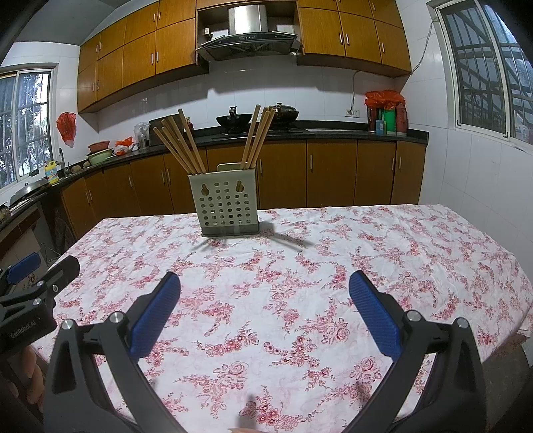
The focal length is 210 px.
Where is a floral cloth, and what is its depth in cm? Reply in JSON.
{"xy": [265, 343], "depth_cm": 21.2}
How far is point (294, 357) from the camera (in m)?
0.191
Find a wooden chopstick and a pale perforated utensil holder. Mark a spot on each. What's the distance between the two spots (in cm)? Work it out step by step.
Wooden chopstick: at (193, 143), depth: about 34.3 cm
Pale perforated utensil holder: at (225, 196), depth: about 40.5 cm
Gap across the image: about 10.6 cm
Depth gap = 40.5 - 34.3 = 6.2 cm
Total distance = sqrt(gap across the image^2 + depth gap^2) = sqrt(10.6^2 + 6.2^2) = 12.3 cm
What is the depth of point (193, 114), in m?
1.854
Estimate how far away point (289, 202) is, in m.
1.660
